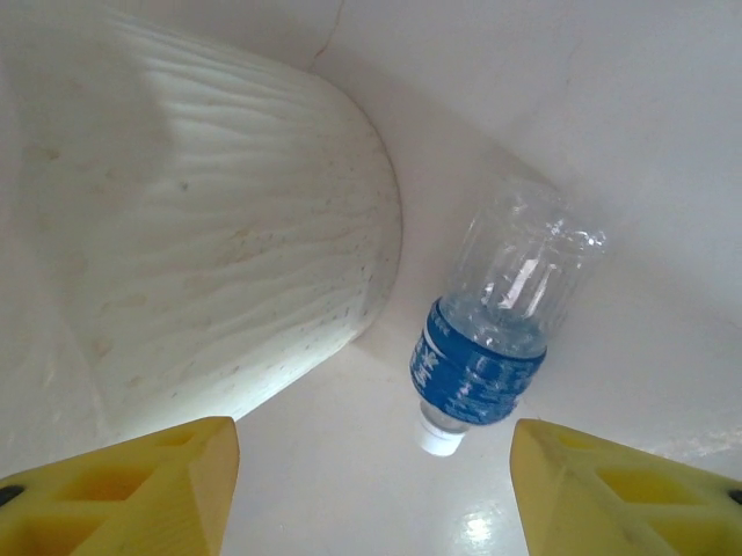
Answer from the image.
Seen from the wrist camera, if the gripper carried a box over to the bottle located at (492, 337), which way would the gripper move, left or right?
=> right
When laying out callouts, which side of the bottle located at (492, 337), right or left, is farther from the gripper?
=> right
